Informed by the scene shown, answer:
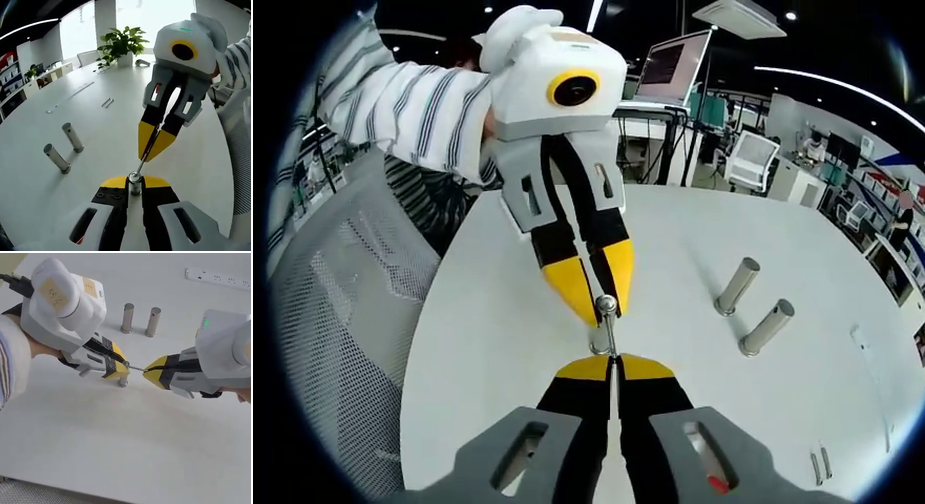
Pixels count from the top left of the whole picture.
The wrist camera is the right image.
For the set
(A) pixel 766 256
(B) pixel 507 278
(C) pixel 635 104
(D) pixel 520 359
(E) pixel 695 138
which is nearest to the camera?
(D) pixel 520 359

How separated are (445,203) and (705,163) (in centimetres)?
340.8

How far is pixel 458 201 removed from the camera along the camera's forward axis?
65.2 centimetres

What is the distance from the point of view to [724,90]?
3.786 metres

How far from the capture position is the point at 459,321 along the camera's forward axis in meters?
0.173

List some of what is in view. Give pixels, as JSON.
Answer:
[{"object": "mesh chair", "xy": [346, 345]}]

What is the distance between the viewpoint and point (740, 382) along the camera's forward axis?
146 mm

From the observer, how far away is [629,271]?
0.459 ft

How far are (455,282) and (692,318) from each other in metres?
0.256

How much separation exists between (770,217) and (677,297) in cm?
39.8

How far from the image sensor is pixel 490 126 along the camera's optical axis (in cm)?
13.3

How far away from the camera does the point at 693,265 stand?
26.0cm

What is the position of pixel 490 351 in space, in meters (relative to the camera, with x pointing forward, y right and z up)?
(0.157, -0.094, -0.079)

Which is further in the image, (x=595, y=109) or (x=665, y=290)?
(x=665, y=290)

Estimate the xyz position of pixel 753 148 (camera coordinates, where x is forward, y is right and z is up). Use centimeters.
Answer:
(151.1, 135.4, 98.4)

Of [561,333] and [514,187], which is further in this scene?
[561,333]

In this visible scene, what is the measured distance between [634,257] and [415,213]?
1.780 ft

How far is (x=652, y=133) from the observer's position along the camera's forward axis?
1641 millimetres
